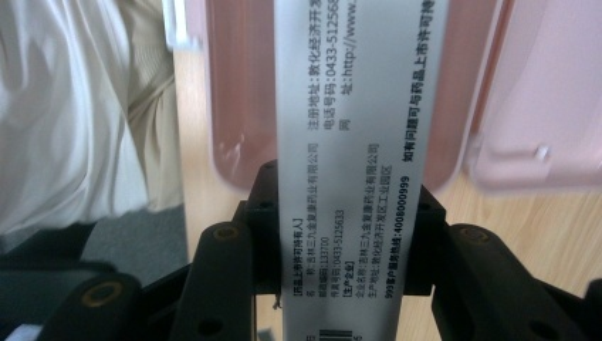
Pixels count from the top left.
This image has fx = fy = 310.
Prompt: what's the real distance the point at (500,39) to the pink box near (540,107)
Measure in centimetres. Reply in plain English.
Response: approx 8.8 cm

